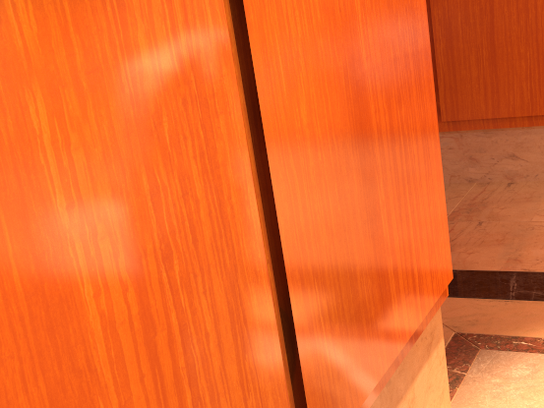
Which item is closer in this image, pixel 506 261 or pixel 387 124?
pixel 387 124

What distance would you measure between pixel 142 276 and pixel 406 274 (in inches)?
33.2

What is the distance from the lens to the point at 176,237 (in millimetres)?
964

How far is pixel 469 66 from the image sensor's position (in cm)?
374

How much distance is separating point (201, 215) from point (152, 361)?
0.19 metres

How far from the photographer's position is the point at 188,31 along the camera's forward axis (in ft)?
3.26

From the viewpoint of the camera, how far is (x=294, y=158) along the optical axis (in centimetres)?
123

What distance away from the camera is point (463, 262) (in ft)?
9.95

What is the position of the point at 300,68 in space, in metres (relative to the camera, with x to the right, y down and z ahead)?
(0.04, -0.19, 1.25)

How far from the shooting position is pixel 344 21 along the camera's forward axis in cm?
140

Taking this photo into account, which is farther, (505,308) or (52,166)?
(505,308)

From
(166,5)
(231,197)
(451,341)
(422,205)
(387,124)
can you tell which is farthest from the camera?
(451,341)

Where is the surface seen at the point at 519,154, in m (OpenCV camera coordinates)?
(1.05, -0.21, 3.82)

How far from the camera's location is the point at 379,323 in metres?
1.52

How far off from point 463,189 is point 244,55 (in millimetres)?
2824

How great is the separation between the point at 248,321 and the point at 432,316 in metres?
0.84

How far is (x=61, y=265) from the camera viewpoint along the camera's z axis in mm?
792

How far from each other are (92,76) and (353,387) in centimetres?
78

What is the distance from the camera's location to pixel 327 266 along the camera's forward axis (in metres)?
1.33

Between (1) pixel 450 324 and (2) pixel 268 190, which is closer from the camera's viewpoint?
(2) pixel 268 190

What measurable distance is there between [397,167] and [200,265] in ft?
2.28

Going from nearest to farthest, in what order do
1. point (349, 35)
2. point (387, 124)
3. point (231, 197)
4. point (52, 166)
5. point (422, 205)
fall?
point (52, 166) → point (231, 197) → point (349, 35) → point (387, 124) → point (422, 205)

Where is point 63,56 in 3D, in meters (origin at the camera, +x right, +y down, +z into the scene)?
(-0.19, -0.14, 0.80)
